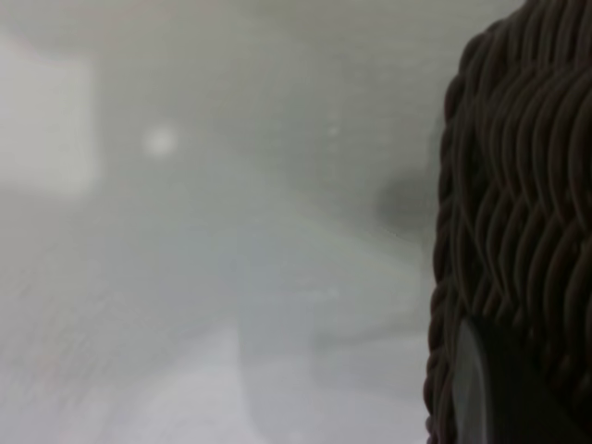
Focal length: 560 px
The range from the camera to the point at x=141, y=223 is 8.2 inches.
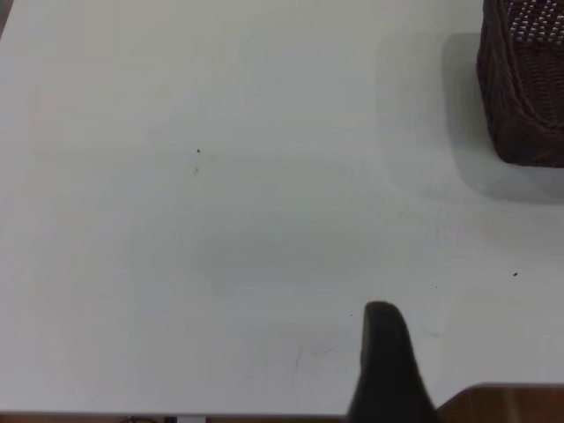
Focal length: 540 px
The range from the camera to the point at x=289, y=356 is 16.5 inches.
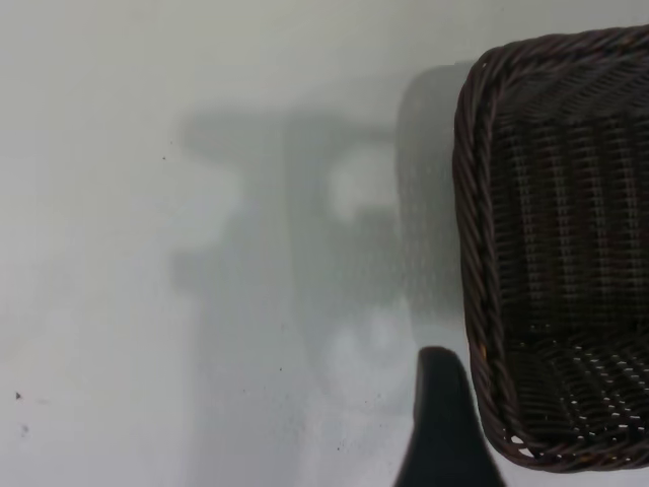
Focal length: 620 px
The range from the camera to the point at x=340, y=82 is 14.6 inches.
